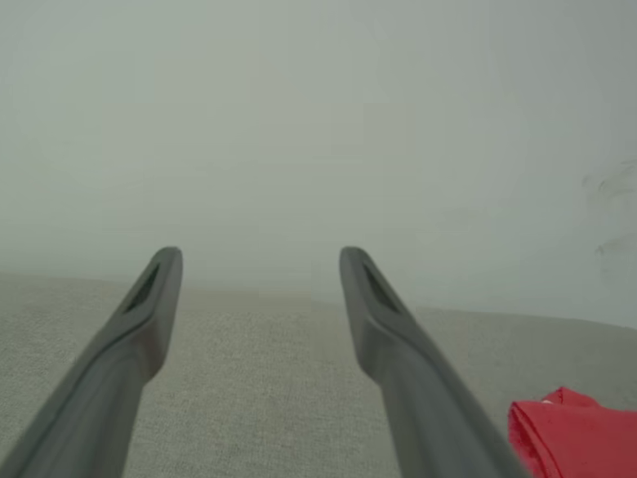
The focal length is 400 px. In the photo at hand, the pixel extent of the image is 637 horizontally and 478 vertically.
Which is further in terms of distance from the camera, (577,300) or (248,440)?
(577,300)

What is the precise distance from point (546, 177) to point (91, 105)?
2.350 feet

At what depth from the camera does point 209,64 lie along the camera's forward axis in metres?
0.589

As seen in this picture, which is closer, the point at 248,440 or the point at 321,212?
the point at 248,440

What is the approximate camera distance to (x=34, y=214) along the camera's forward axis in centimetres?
71.2

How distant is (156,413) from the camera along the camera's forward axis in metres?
0.292

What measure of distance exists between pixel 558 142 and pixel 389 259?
282 millimetres

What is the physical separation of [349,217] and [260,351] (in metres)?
0.331

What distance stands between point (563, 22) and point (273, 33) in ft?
1.239

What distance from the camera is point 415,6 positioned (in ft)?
1.801

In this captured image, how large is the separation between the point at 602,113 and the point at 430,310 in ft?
1.176

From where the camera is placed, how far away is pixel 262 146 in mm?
626

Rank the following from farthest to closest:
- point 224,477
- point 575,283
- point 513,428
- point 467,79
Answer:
point 575,283 > point 467,79 > point 513,428 > point 224,477

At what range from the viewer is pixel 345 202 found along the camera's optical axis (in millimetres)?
649

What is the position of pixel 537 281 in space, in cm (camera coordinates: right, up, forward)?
(33.7, -6.6, 67.4)

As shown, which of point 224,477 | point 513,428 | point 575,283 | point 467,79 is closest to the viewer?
point 224,477

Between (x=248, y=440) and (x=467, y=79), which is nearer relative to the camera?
(x=248, y=440)

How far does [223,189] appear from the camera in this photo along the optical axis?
65.8cm

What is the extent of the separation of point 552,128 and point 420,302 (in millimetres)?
318

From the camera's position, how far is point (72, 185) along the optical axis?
68.1 centimetres

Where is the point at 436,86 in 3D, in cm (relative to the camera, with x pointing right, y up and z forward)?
(16.1, 21.3, 58.1)

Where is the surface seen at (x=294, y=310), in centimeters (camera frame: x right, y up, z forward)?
(-2.9, -8.2, 46.6)

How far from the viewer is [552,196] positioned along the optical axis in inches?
24.60
